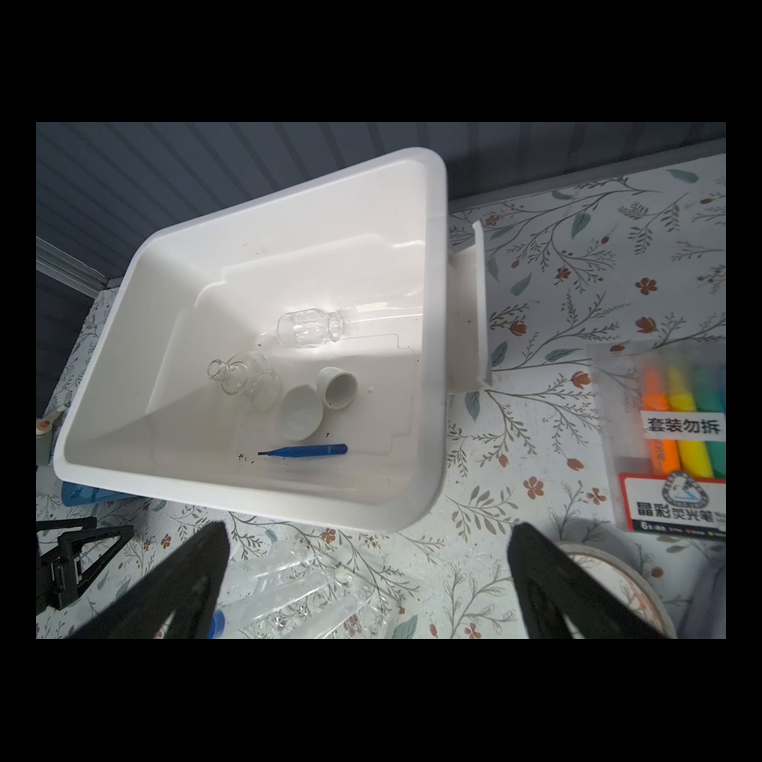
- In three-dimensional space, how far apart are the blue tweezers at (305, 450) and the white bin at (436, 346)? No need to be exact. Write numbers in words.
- Ten inches.
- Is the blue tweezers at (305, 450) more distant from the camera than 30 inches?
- No.
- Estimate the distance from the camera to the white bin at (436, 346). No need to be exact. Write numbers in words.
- Six inches.
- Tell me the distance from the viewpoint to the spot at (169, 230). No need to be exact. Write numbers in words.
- Eleven inches.
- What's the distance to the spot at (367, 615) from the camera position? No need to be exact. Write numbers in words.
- Eleven inches.
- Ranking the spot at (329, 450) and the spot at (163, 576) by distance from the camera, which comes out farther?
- The spot at (329, 450).
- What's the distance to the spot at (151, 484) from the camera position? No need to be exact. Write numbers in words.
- Seven inches.
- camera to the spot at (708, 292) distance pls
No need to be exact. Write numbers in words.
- Eleven inches.
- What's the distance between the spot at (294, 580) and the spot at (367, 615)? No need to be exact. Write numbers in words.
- Three inches.
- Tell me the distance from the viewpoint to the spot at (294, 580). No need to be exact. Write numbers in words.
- Twelve inches.
